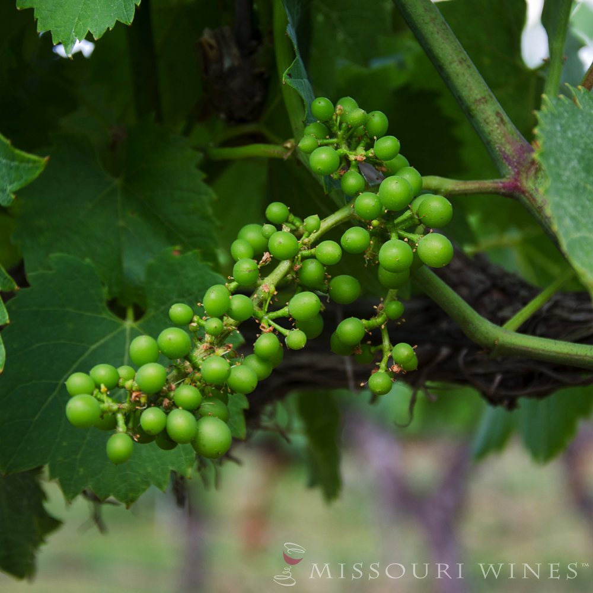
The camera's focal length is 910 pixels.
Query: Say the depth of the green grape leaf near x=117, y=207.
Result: About 30.0 cm.
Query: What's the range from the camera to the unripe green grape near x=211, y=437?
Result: About 19.7 cm.
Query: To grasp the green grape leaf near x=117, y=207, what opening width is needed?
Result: About 6.4 cm.
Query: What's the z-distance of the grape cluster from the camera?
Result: About 21.6 cm.
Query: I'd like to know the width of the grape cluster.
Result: About 4.8 cm.
